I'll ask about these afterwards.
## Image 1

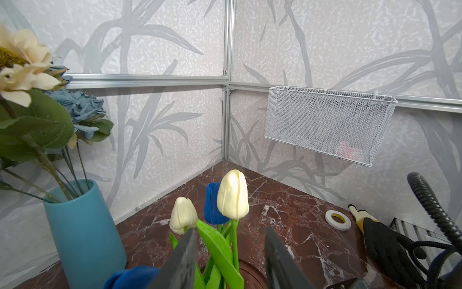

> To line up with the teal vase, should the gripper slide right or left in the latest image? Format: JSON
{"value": "left"}
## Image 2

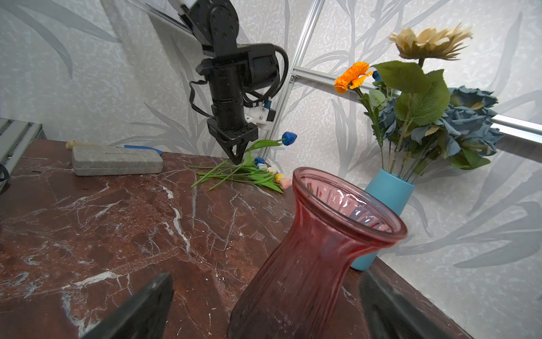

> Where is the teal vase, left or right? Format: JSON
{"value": "right"}
